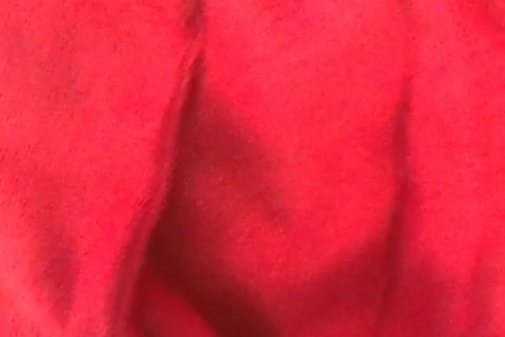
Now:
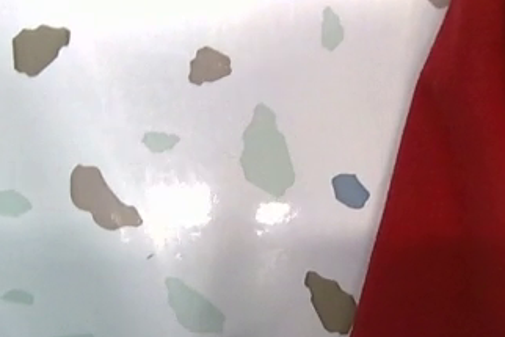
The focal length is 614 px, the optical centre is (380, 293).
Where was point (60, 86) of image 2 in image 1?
out of view
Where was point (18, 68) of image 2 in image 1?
out of view
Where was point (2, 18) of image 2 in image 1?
out of view
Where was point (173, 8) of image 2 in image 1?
out of view
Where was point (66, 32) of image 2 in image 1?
out of view
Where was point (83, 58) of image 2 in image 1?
out of view
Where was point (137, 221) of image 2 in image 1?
out of view
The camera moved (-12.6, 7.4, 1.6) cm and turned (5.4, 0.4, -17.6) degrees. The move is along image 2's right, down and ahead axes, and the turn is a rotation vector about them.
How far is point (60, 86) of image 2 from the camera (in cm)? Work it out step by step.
Match in image 1: out of view, so can't triangulate
Estimated depth: about 14.0 cm
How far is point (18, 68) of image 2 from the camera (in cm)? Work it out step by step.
Match in image 1: out of view, so can't triangulate
Estimated depth: about 13.8 cm
